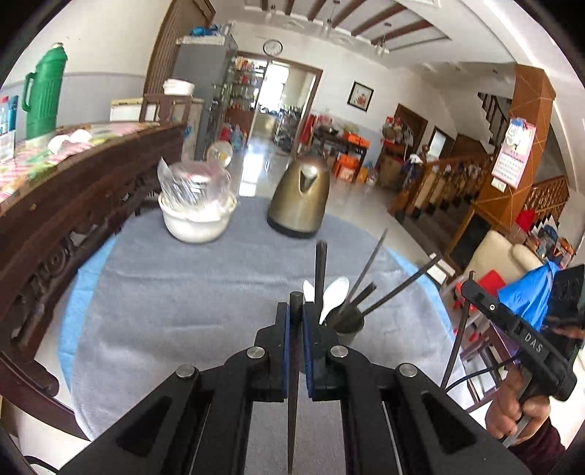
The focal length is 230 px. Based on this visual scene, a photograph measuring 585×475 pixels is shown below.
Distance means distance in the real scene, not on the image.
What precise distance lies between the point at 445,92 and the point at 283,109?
148.64 inches

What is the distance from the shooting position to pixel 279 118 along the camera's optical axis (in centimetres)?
404.8

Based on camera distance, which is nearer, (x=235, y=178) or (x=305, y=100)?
(x=235, y=178)

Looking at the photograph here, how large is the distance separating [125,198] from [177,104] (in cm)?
116.8

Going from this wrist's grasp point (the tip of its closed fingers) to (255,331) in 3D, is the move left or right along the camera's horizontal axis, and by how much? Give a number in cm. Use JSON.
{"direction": "left", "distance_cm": 5.8}

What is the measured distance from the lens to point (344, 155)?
3924mm

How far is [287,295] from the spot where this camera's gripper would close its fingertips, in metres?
0.303

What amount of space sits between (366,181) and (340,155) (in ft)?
2.747

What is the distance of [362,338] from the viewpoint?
38.7cm

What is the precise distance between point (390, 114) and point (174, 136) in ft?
15.954

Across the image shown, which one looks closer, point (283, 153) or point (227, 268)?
point (227, 268)

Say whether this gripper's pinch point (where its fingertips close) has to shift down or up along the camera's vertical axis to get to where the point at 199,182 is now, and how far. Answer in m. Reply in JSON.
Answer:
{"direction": "up", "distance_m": 0.169}

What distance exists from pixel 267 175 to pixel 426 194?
2.354m

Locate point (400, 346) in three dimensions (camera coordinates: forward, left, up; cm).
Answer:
(39.0, -22.2, -19.4)

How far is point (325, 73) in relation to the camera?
330.6 centimetres

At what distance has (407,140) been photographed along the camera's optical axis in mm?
4228

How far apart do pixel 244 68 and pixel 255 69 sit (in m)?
0.197

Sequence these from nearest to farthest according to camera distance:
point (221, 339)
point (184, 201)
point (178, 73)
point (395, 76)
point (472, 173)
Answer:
point (221, 339), point (184, 201), point (178, 73), point (472, 173), point (395, 76)

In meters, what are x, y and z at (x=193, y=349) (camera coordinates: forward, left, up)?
(0.281, 0.141, -0.142)

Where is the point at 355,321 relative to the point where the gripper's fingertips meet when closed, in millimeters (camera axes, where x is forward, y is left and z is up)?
(183, -95, -70)

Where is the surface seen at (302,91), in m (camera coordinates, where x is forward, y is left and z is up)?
(3.686, -0.226, 3.174)

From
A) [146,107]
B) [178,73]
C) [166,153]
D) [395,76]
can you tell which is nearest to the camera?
[166,153]

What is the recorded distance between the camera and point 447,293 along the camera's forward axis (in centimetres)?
172.0

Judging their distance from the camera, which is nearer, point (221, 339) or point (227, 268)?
point (221, 339)

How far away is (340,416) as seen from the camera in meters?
0.250

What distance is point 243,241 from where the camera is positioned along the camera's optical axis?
1.739 ft

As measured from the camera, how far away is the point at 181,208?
428 millimetres
